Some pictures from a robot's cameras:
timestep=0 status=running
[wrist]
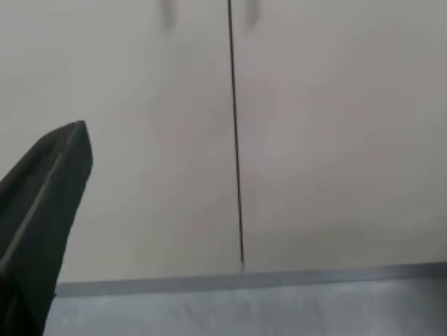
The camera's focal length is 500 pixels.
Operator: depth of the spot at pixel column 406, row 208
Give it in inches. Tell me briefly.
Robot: Close to 27.0 inches.
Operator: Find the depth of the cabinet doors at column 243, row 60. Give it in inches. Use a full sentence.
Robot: The cabinet doors at column 243, row 60 sit about 20.3 inches away.
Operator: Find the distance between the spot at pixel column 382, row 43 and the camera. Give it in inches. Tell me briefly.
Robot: Depth: 19.9 inches.
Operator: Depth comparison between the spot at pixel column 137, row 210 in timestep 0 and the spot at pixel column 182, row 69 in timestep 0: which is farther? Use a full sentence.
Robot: The spot at pixel column 137, row 210 in timestep 0 is further.
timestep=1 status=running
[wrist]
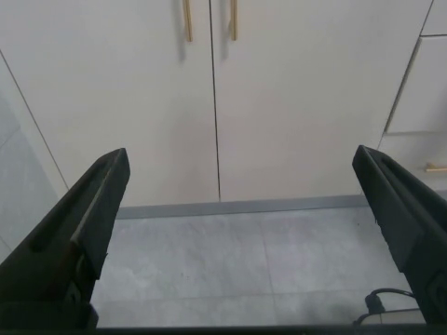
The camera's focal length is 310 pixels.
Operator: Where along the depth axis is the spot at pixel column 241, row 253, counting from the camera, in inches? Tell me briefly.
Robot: It's 35.0 inches away.
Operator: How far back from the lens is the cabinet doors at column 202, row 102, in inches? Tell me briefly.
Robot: I'd estimate 26.3 inches.
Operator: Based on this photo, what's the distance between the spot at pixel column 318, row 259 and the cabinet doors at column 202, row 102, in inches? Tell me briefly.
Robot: About 21.9 inches apart.
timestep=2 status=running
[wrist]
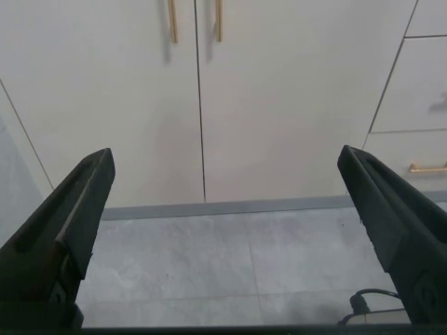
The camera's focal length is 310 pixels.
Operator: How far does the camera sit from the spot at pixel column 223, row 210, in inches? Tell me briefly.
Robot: It's about 39.1 inches away.
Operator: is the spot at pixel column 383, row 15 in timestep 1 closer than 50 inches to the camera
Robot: Yes.
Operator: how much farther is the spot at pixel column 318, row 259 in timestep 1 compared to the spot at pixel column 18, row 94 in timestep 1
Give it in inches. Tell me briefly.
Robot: Close to 9.9 inches.
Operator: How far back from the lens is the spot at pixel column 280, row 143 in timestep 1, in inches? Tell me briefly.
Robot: 29.9 inches or so.
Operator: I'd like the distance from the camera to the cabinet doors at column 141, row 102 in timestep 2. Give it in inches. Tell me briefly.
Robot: 25.7 inches from the camera.
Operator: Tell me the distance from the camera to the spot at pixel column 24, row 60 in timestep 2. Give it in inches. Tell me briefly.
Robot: About 22.1 inches.
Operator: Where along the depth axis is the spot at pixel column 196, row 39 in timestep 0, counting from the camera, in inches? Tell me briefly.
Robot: Looks like 19.6 inches.
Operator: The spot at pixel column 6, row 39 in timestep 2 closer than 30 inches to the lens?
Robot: Yes.
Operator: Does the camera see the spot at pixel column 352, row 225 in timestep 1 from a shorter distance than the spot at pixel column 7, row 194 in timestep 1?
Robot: No.
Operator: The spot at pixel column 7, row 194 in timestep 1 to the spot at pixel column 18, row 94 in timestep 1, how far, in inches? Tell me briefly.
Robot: It's about 8.3 inches.
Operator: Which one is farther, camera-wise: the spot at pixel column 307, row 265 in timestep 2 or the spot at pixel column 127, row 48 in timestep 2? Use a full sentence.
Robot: The spot at pixel column 307, row 265 in timestep 2 is the more distant one.
